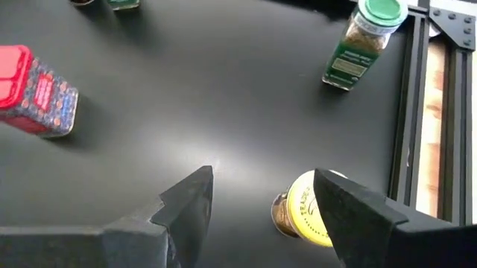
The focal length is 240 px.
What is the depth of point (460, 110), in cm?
28.8
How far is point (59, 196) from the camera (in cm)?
26.7
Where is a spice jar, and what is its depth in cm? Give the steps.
Pixel: (39, 97)
Opposite edges: (39, 59), (39, 135)
Size in the image = 135 - 59 = 76 px
Physical size ≈ 8.4 cm
Depth = focal length * physical size / size in the image = 240 * 8.4 / 76 = 26.5 cm
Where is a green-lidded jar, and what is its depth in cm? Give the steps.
Pixel: (378, 16)
Opposite edges: (343, 31), (382, 51)
Size in the image = sqrt((382 - 343)^2 + (51 - 31)^2) = 44 px
Physical size ≈ 4.2 cm
Depth = focal length * physical size / size in the image = 240 * 4.2 / 44 = 22.9 cm
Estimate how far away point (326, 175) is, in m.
0.10
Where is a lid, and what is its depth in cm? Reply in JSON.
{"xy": [16, 54], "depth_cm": 23.1}
